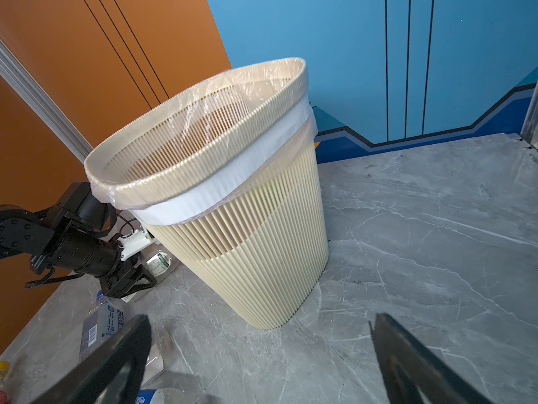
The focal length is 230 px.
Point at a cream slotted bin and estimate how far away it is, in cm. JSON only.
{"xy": [209, 169], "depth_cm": 17.1}
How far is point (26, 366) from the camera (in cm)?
47.5
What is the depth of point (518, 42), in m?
0.402
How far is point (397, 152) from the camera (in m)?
0.541
